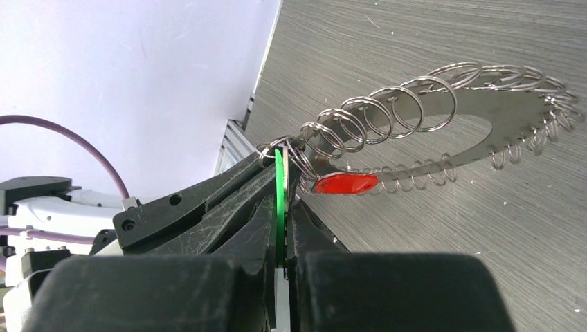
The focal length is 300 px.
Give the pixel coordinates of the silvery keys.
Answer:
(498, 131)

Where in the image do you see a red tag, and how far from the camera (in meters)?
(346,183), 0.181 meters

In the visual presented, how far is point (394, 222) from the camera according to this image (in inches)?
14.68

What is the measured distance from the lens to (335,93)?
460 mm

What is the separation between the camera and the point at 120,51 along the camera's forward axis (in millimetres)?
556

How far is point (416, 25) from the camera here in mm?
352

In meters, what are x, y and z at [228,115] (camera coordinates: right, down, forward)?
(-0.153, -0.135, 0.741)

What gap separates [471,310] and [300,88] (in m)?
0.52

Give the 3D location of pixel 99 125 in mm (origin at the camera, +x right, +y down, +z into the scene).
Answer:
(-390, -91, 607)

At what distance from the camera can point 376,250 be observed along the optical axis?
0.39 metres

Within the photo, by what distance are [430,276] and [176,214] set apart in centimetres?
16.5

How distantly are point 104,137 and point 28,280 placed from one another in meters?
0.55

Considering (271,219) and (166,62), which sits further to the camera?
(166,62)

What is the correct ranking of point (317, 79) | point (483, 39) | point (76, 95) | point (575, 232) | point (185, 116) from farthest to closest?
point (185, 116), point (76, 95), point (317, 79), point (483, 39), point (575, 232)

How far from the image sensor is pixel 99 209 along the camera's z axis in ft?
1.14

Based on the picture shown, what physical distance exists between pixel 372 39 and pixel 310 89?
0.443 ft

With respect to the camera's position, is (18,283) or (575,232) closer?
(18,283)

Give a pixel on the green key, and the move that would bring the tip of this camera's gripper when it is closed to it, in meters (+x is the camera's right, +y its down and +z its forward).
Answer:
(280, 187), offset (-0.001, -0.011, -0.032)

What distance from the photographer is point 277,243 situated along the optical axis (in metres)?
0.10

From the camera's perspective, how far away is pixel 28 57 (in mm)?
497
